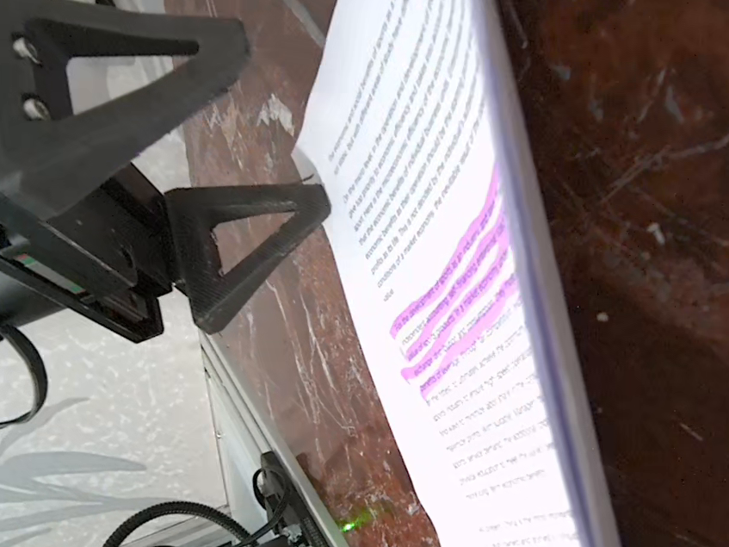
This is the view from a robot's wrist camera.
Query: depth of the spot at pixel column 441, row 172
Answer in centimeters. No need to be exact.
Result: I'd say 19 cm.
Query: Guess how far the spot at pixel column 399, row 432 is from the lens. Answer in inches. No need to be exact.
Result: Somewhere near 10 in.
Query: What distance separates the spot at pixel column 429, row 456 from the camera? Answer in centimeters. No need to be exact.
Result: The depth is 24 cm.
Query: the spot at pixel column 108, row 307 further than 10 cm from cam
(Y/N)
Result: Y
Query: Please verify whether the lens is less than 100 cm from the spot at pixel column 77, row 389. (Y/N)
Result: Y
